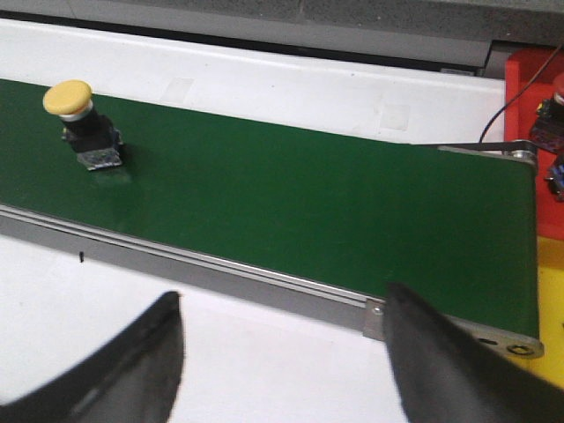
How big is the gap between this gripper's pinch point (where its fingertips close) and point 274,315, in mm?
268

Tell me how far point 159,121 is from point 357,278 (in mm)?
250

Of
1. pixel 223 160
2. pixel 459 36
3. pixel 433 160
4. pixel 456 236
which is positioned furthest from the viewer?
pixel 459 36

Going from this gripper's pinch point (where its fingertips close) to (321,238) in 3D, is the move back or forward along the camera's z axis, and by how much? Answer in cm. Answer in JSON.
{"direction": "forward", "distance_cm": 21.9}

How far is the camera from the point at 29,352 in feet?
1.245

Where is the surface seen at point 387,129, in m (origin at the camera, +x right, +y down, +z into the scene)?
(0.122, -0.081, 0.491)

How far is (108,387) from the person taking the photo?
0.232ft

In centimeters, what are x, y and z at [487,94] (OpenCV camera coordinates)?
(24.1, -12.3, 50.5)

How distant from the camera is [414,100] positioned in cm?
51.2

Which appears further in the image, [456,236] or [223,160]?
[223,160]

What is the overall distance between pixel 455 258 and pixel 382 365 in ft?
0.339

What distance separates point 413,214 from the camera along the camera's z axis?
0.339 m

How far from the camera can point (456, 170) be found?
0.359 meters

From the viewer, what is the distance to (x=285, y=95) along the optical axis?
54.2 centimetres

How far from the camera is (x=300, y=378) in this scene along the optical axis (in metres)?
0.344

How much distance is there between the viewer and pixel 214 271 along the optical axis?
0.404 m

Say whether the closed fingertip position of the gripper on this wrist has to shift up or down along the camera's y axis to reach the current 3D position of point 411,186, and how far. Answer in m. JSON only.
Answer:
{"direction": "up", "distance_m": 0.044}

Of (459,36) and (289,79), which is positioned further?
(289,79)

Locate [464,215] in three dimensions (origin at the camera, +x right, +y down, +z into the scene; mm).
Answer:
(142, 11, 334)

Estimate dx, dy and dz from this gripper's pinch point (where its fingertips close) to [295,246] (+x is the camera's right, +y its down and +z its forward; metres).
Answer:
(0.010, 0.003, 0.217)

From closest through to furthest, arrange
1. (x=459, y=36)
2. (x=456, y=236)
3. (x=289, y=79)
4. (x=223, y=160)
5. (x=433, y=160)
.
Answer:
(x=456, y=236) < (x=433, y=160) < (x=223, y=160) < (x=459, y=36) < (x=289, y=79)

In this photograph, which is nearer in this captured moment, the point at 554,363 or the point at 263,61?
the point at 554,363

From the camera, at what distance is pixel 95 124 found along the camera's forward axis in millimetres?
365

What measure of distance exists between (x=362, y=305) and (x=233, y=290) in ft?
0.421

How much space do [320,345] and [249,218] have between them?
0.390ft

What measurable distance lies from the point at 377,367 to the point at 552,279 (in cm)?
16.7

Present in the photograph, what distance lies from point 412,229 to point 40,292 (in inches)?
13.52
